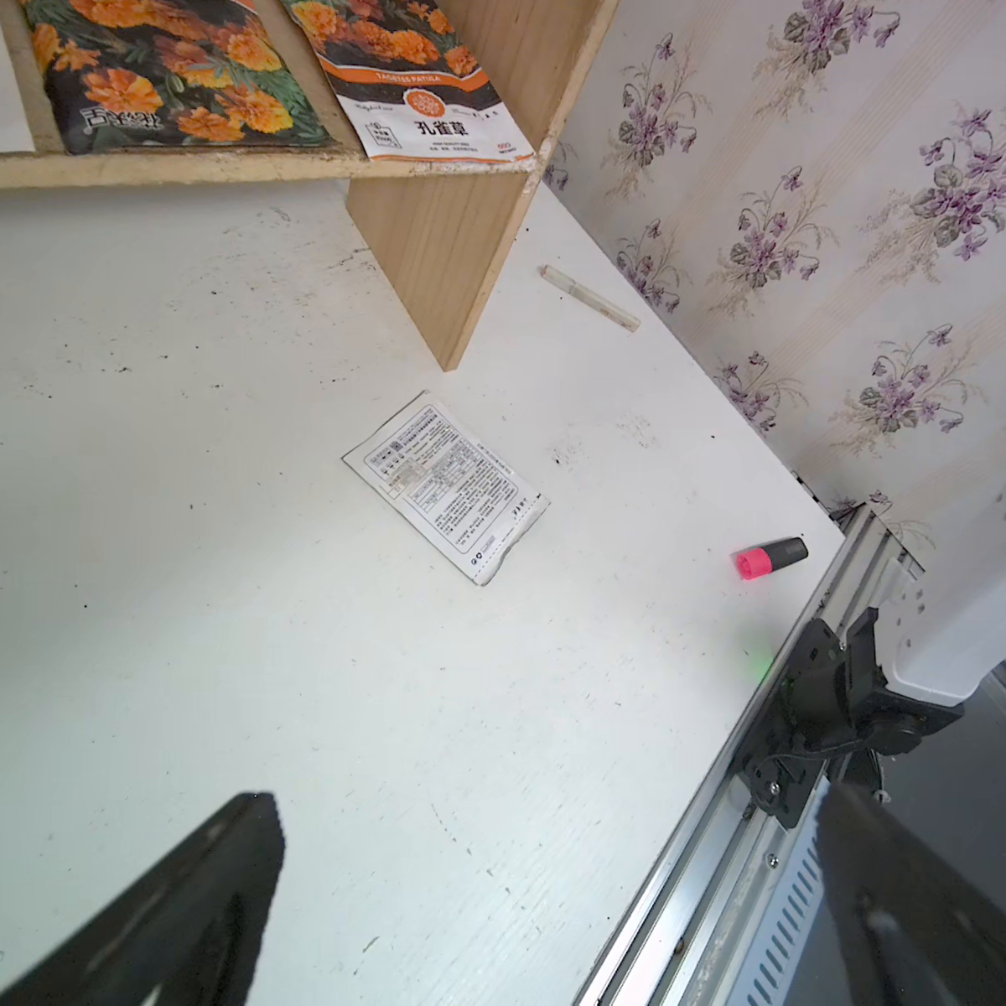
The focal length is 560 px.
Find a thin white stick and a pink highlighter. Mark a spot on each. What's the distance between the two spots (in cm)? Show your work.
Thin white stick: at (553, 274), depth ≈ 65.9 cm
Pink highlighter: at (771, 557), depth ≈ 59.9 cm
Offset across the image ≈ 38.1 cm
Depth offset = 65.9 − 59.9 = 6.0 cm
Total distance = √(offset across the image² + depth offset²) = √(38.1² + 6.0²) = 38.6 cm
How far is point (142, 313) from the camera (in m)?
0.428
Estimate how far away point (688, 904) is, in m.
0.416
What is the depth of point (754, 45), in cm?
61.9
